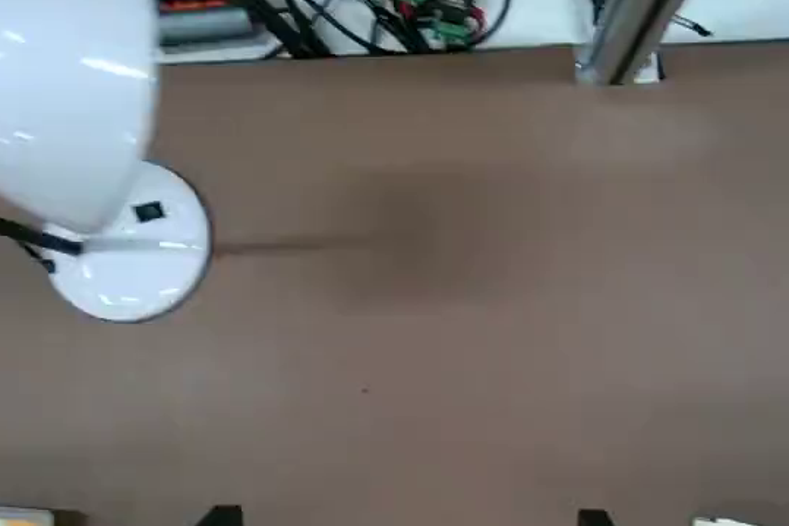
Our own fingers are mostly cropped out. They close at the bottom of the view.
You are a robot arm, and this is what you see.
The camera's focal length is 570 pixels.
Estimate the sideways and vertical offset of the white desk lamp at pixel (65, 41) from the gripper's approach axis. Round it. The gripper should go 0.13 metres to the left and 0.15 metres up.
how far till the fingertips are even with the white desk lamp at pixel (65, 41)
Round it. Roughly 0.06 metres ahead of the tips.
